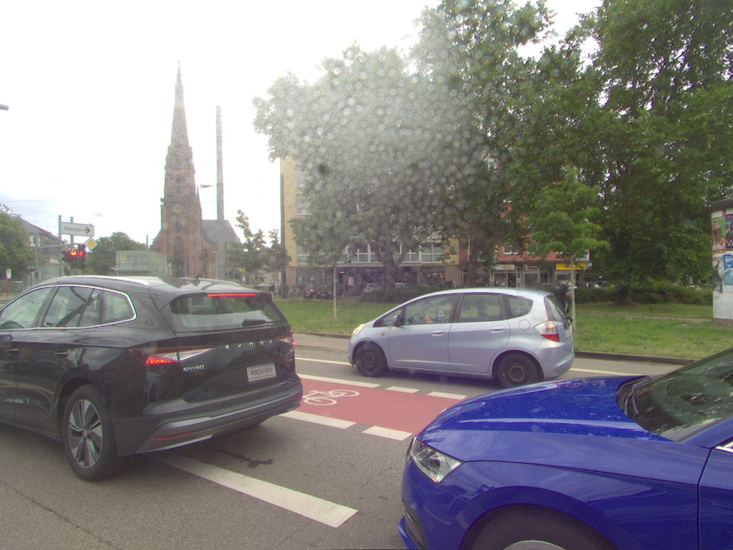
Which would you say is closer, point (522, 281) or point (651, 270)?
point (651, 270)

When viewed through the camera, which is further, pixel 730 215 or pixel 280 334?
pixel 730 215

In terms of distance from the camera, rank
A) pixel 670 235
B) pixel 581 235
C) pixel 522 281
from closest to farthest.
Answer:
pixel 581 235
pixel 670 235
pixel 522 281

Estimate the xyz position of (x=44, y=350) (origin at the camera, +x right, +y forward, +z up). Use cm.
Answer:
(-281, 397, -63)

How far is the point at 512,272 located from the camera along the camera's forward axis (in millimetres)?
51091

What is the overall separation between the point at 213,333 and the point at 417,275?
48058 millimetres

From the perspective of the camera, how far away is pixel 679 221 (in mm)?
24045

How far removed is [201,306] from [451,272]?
48573 millimetres

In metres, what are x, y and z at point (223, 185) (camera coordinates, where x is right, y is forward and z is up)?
(-7.31, 23.31, 4.40)

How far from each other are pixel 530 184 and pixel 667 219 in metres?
11.4

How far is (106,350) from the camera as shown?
341cm

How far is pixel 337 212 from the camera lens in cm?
1899

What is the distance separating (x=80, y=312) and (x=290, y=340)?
180 cm

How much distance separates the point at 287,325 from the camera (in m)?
4.32

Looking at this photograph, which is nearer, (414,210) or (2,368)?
(2,368)

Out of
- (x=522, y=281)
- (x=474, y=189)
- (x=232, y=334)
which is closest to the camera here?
(x=232, y=334)

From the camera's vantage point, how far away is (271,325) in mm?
4147

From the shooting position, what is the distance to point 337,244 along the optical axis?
18.6 metres

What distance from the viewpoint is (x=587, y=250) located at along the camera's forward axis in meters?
12.7

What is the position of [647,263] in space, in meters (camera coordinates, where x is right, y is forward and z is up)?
(15.48, 24.50, 0.60)

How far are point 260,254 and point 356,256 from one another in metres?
22.7

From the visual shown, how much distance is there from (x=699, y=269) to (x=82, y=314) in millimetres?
25787

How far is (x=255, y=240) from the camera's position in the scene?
2886cm
